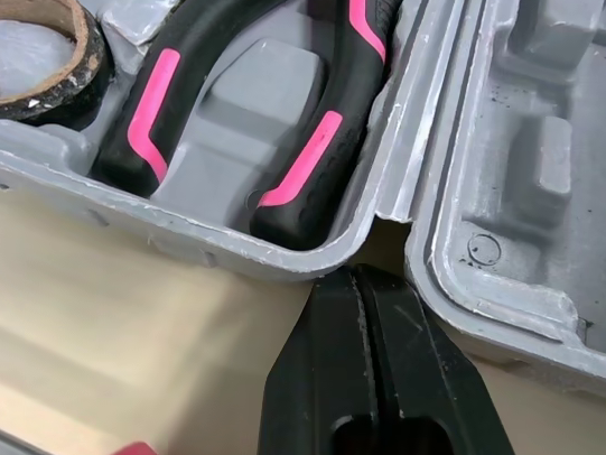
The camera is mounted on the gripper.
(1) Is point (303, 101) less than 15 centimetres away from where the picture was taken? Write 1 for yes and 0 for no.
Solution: 1
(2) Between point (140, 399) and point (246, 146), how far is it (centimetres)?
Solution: 5.7 centimetres.
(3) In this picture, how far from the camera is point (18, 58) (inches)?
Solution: 4.0 inches.
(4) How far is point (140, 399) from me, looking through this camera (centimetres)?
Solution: 8.2 centimetres.
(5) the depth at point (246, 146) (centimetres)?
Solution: 10.0 centimetres.
